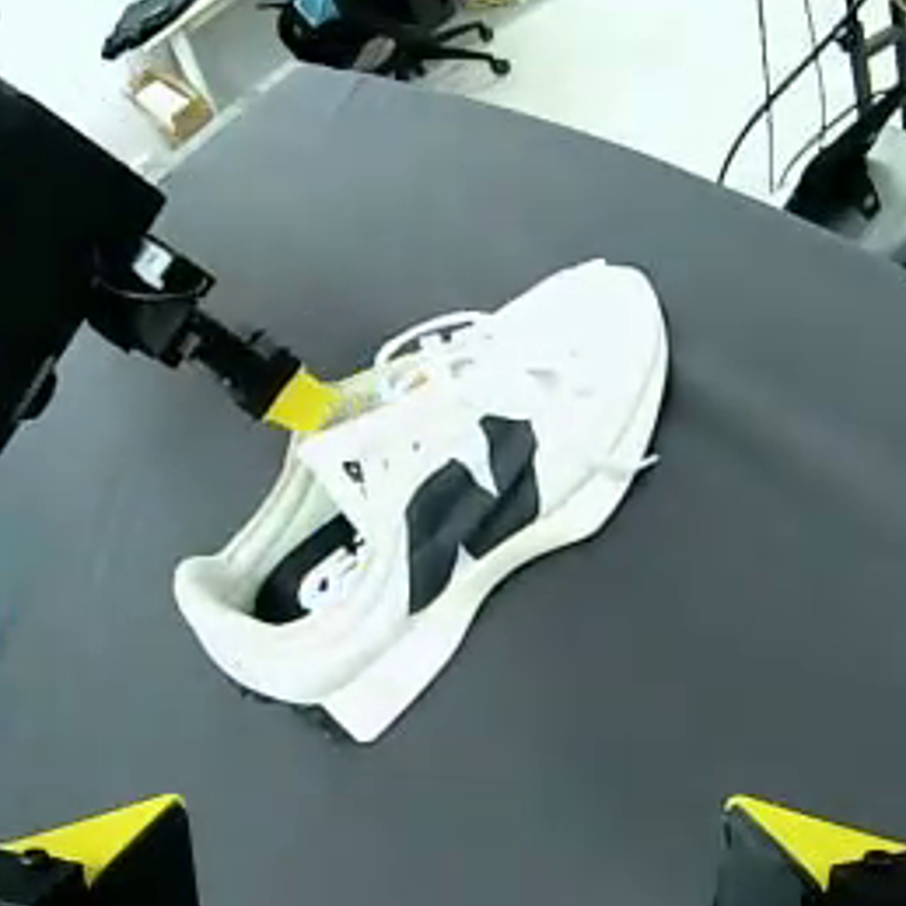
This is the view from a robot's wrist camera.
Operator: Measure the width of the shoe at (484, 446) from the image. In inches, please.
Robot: 4.8 in
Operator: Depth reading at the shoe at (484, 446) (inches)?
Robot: 13.0 in
